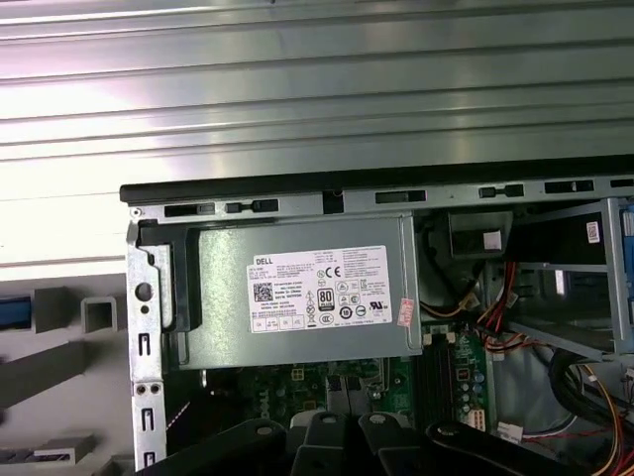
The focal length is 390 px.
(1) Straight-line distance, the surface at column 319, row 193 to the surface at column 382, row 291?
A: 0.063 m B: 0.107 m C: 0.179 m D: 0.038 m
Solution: A: 0.063 m
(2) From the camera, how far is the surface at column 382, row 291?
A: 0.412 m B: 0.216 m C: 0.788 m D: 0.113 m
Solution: B: 0.216 m
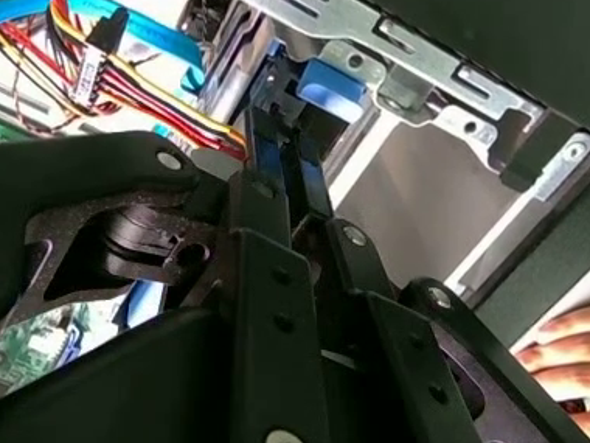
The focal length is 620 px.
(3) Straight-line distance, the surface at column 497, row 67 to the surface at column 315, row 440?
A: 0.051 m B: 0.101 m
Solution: B: 0.101 m
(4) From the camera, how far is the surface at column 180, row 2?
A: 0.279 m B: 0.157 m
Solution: A: 0.279 m
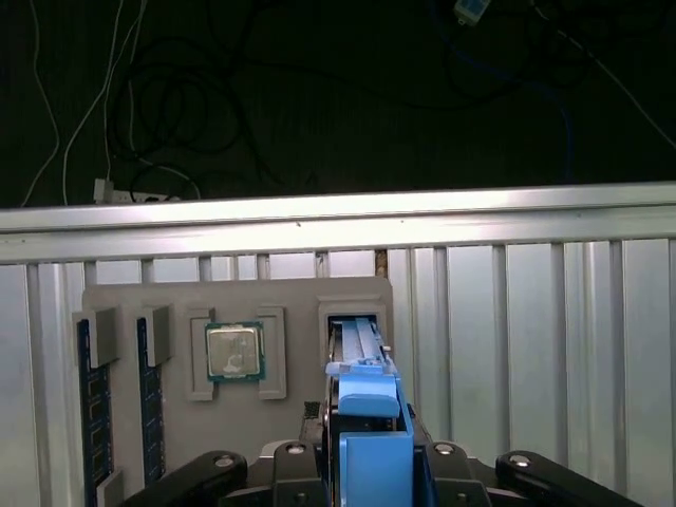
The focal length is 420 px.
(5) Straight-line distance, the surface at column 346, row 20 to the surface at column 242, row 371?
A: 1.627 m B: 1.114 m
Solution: B: 1.114 m
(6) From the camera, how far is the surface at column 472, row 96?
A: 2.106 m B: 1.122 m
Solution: B: 1.122 m
